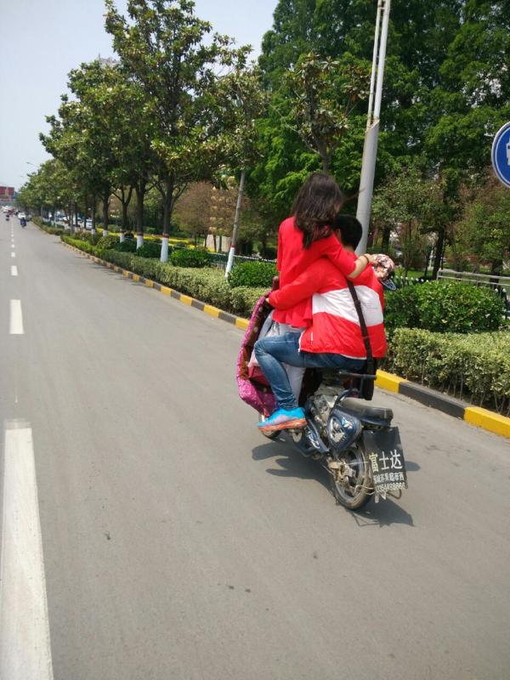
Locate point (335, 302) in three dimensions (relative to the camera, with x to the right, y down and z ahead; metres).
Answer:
(0.48, -0.23, 3.41)

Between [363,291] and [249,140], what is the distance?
43.9 ft

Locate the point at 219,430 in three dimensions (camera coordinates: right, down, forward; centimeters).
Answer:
(-29, 74, 468)

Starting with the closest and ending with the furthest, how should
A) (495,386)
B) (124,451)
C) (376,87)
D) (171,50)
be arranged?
1. (124,451)
2. (495,386)
3. (376,87)
4. (171,50)

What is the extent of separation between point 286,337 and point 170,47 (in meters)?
16.8

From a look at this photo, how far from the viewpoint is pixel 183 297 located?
550 inches

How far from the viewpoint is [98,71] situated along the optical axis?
20.7 meters

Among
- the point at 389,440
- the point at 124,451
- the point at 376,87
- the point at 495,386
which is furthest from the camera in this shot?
the point at 376,87

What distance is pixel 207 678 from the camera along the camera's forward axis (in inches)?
79.5

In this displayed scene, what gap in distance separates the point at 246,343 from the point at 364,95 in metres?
8.15

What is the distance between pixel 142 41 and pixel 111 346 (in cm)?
1398

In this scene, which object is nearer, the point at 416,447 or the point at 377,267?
the point at 377,267

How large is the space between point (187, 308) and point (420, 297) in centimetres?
666

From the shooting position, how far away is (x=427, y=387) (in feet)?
20.5

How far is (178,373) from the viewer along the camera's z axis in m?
6.45

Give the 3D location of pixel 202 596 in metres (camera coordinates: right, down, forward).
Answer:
(-0.23, 1.11, 2.48)

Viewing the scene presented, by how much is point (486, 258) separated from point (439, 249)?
628 cm

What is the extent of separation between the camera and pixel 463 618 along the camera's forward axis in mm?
2451

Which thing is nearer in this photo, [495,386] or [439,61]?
[495,386]

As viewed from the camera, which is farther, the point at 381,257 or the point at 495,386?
the point at 495,386

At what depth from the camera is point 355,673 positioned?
6.86 feet

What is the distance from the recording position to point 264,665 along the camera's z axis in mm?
2100

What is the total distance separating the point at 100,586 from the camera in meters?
2.52
